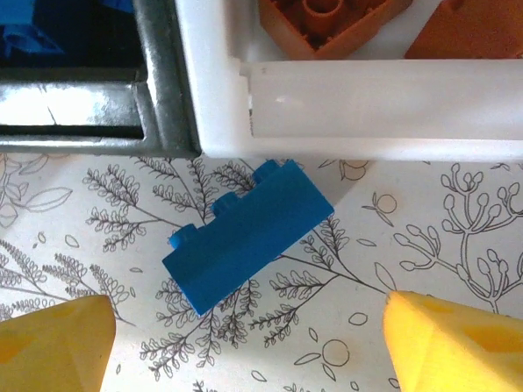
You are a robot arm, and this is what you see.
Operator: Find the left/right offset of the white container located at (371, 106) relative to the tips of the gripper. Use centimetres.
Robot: 3.0 centimetres to the right
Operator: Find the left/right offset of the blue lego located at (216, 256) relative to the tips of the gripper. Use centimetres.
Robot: 0.9 centimetres to the left
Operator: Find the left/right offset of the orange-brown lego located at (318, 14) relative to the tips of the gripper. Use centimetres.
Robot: 2.3 centimetres to the right
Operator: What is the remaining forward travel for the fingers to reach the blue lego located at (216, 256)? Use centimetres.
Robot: around 1.2 centimetres
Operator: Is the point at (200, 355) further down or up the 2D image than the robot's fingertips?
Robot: down
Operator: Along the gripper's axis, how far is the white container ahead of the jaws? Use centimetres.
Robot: around 1.4 centimetres
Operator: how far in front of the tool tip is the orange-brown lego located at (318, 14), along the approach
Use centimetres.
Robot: around 5.1 centimetres
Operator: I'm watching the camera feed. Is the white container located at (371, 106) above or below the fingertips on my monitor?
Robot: above
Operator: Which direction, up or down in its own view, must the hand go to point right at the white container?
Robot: up
